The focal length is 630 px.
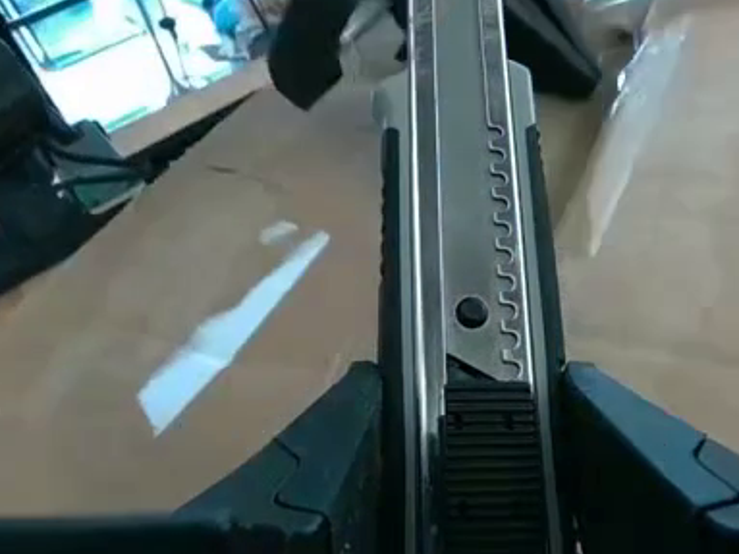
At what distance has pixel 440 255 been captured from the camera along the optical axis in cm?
10.4

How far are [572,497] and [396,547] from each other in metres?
0.027

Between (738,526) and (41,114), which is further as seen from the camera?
(41,114)

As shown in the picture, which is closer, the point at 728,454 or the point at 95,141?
the point at 728,454

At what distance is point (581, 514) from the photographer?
0.289 ft

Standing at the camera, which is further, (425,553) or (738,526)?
(425,553)

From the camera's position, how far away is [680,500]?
61mm

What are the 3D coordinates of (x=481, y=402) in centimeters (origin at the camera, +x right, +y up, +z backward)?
(1.7, -1.8, -9.1)

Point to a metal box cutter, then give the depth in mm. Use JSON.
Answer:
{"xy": [460, 226], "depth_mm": 107}

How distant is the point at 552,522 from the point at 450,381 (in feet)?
0.080

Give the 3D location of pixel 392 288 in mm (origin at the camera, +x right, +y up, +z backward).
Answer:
(4, -2, -104)

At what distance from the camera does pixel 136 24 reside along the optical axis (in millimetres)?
3019

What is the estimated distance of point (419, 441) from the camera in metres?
0.090

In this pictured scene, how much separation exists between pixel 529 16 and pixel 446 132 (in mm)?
168

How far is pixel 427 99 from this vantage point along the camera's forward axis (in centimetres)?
11.9

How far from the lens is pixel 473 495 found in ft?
0.280

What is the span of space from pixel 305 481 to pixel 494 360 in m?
0.041

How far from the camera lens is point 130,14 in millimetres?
2992
